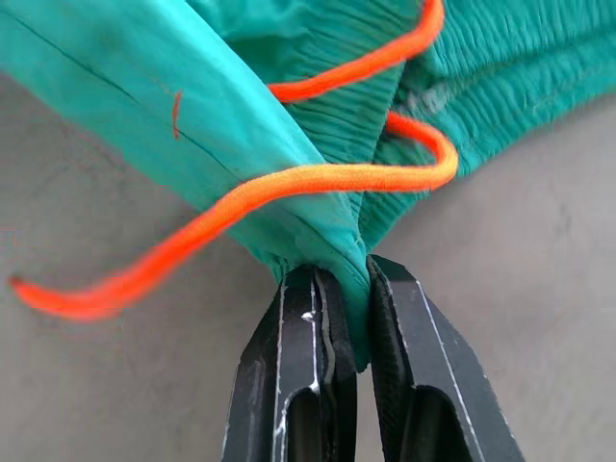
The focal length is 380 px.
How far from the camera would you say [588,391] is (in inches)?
3.99

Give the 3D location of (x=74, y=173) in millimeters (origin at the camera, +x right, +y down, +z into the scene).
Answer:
(-87, -21, 138)

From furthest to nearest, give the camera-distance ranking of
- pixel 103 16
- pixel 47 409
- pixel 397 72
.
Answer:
pixel 47 409, pixel 397 72, pixel 103 16

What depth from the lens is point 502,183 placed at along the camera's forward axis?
0.375 feet

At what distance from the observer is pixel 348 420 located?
65 mm

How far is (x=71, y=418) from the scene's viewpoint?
11.6cm

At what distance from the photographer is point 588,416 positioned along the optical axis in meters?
0.10

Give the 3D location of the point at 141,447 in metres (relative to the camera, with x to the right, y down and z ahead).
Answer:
(-0.050, 0.066, 0.112)

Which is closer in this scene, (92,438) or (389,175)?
(389,175)

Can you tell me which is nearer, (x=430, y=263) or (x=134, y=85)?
(x=134, y=85)

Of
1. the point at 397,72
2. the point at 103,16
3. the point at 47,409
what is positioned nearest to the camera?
the point at 103,16

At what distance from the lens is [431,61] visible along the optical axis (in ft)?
0.34

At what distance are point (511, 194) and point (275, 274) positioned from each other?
7.6 cm

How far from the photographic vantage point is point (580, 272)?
0.11m

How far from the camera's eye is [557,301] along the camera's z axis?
10.8 cm

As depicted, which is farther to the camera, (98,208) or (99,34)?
(98,208)

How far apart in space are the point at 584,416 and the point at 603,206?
0.06 meters

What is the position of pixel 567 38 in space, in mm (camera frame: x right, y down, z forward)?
(78, -57, 110)

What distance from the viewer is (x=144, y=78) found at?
0.08 metres

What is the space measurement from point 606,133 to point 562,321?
2.34 inches

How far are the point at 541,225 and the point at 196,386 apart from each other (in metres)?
0.12

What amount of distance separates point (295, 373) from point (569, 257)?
0.315 ft
